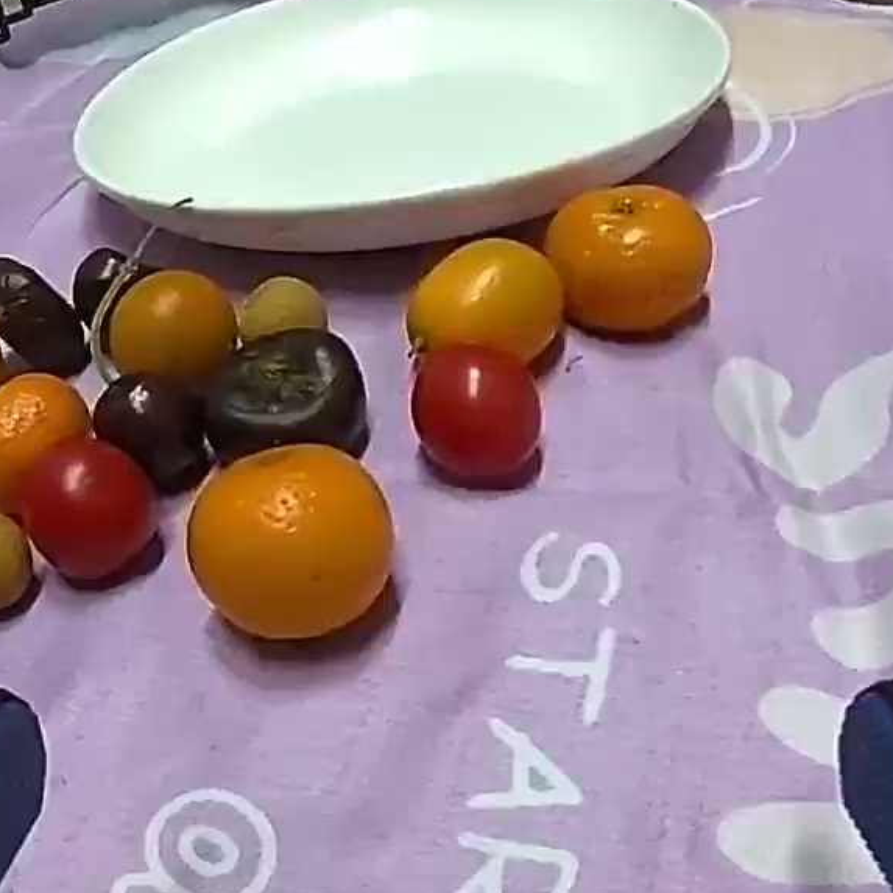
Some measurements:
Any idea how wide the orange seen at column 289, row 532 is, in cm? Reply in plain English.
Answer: In reality, the orange seen at column 289, row 532 is 4 centimeters wide.
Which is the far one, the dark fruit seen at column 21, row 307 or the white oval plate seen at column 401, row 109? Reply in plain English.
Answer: Comparing the white oval plate seen at column 401, row 109 and the dark fruit seen at column 21, row 307, the more distant object is the white oval plate.
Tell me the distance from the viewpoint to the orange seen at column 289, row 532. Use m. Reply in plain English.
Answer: The z-distance from the camera to the orange seen at column 289, row 532 is 0.18 meters.
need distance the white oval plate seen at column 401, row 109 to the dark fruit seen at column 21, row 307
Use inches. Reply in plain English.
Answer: In the real scene, the white oval plate seen at column 401, row 109 and the dark fruit seen at column 21, row 307 are separated by 8 inches, point to point.
